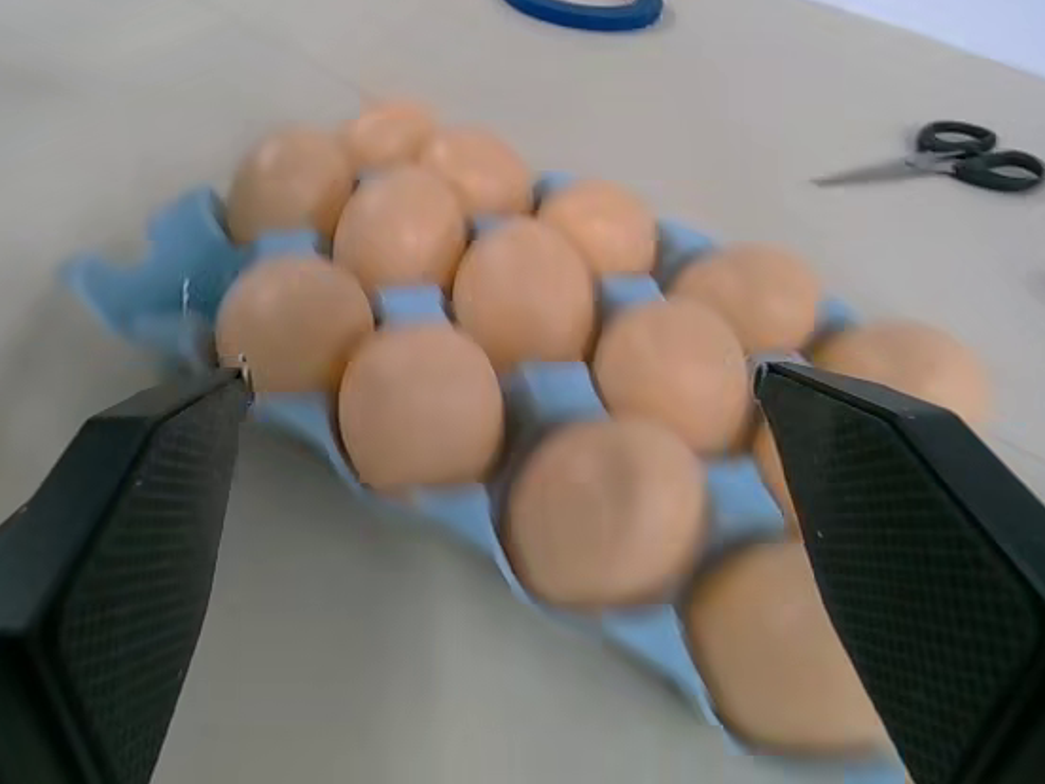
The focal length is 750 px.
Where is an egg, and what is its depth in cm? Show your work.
Position in the image: (604, 516)
Edges: (504, 514), (705, 514)
Size in pixels = 705 - 504 = 201 px
Physical size: about 4.5 cm
Depth = focal length * physical size / size in pixels = 750 * 4.5 / 201 = 16.8 cm
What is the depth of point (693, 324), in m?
0.20
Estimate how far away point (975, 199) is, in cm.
36.1
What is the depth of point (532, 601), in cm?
17.1
